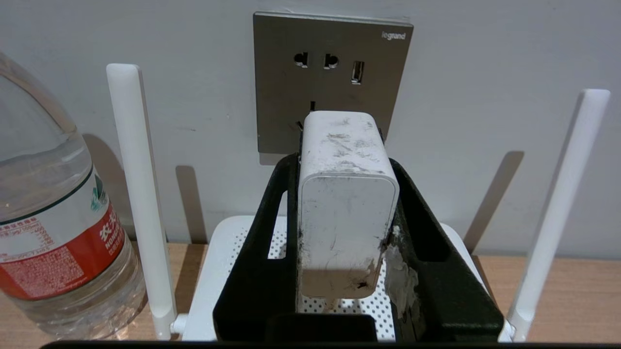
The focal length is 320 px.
**How far does the camera sit from the scuffed white adapter near x=347, y=204 (inches)? Format: JSON**
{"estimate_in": 3.8}

**Does the gap between the lens and the spot at pixel x=341, y=163 exceed 5 in? Format: JSON**
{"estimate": false}

**I'd like the distance from the camera to the grey wall socket near x=332, y=72. [inches] Format: JSON**
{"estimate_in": 7.2}

**Who is nearer to the camera, the spot at pixel x=482, y=122 or the spot at pixel x=444, y=43? Format: JSON**
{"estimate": "spot at pixel x=444, y=43"}

**What distance is the spot at pixel x=265, y=123 from the camera at (inches)? Format: JSON**
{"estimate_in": 8.1}

**The grey wall socket near x=332, y=72 to the spot at pixel x=287, y=29, how far (inches)? Format: JSON**
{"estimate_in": 1.3}

**I need the actual distance from the scuffed white adapter near x=347, y=204 to the spot at pixel x=444, y=43, not the on-screen one. [inches] Format: JSON**
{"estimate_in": 5.5}

**Estimate the real-world distance between the spot at pixel x=341, y=163 and the spot at pixel x=347, y=282. [inches] Format: JSON**
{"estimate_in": 1.9}

